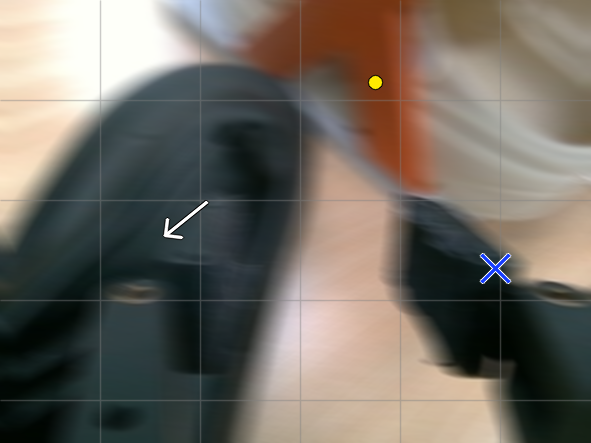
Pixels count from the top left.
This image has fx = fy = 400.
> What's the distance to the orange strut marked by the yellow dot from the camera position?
About 7.7in.
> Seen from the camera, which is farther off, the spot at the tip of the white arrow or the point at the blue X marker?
The spot at the tip of the white arrow.
